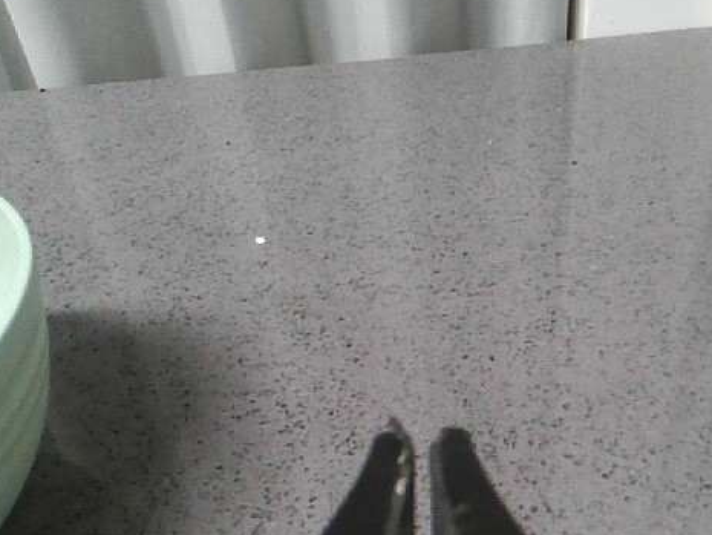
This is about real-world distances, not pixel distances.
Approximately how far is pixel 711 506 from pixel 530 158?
0.253 metres

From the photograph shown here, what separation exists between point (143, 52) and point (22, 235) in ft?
1.377

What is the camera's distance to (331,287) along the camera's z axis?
36.7 cm

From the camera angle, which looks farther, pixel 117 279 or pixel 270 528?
pixel 117 279

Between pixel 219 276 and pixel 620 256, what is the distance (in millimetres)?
200

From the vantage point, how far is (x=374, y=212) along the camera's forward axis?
1.374ft

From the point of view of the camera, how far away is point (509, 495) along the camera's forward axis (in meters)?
0.257

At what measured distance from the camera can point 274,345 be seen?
1.106ft

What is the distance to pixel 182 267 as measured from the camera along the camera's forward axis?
397mm

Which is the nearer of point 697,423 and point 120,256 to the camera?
point 697,423

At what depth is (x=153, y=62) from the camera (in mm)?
633

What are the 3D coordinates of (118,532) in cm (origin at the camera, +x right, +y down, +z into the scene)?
(-8.2, 9.2, 26.7)

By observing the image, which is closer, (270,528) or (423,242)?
(270,528)

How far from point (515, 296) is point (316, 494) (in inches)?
5.29

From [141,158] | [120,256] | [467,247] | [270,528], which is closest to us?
[270,528]

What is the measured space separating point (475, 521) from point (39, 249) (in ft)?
1.284

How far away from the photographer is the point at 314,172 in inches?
18.28

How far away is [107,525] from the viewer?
27.0 cm

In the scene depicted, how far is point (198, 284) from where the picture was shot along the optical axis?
38.2 cm

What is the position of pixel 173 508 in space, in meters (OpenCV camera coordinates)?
(-0.064, 0.085, 0.272)

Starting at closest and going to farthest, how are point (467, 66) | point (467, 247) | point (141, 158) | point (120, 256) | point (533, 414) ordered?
point (533, 414) < point (467, 247) < point (120, 256) < point (141, 158) < point (467, 66)

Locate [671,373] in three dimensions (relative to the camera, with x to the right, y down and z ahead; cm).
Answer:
(12.7, 4.2, 29.4)

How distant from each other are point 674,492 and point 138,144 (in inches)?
15.94
